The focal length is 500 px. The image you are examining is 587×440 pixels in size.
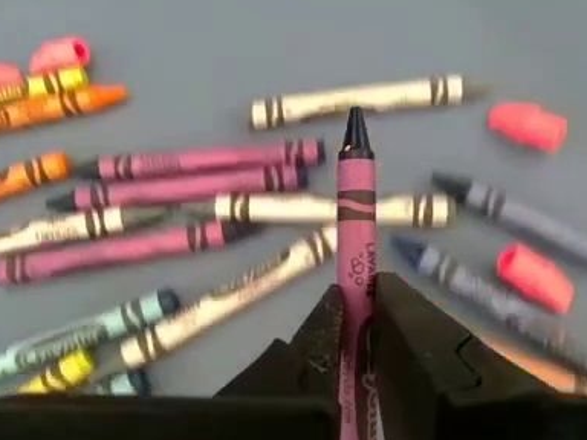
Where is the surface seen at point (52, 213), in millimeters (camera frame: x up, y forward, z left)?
(2, 174, 85)

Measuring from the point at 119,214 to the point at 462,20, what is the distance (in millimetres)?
152

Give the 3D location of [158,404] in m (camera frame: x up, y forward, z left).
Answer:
(-0.013, 0.035, 0.010)

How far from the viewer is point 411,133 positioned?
18.0 centimetres

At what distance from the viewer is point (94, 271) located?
0.165 metres

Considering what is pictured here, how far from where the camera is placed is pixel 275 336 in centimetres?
15.6

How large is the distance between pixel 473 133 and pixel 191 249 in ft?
0.353

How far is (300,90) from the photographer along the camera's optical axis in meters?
0.188

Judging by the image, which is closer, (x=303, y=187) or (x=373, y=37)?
(x=303, y=187)

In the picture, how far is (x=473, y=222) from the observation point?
0.166 m

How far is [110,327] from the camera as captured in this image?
156 millimetres

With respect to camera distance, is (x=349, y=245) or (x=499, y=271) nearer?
(x=349, y=245)

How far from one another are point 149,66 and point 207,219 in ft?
0.237

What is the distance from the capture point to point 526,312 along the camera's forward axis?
149 millimetres

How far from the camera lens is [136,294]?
0.162 m

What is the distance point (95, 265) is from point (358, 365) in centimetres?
10.7

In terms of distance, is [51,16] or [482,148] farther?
[51,16]
